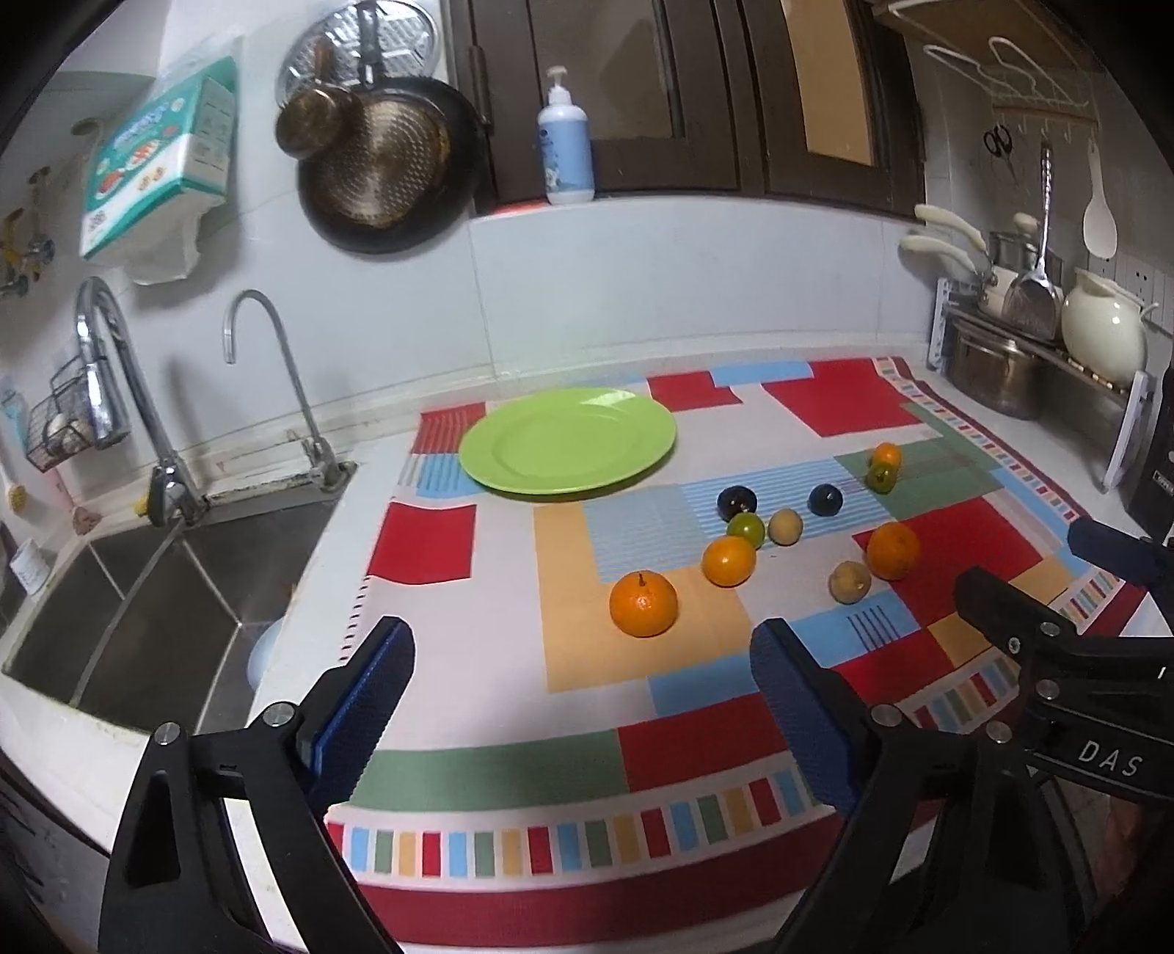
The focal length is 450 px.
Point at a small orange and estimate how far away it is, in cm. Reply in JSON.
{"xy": [642, 604], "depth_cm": 24.5}
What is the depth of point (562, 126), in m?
0.382
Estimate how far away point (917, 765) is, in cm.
4.9
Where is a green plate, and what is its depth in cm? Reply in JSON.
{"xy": [577, 439], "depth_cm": 45.8}
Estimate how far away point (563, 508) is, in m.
0.372
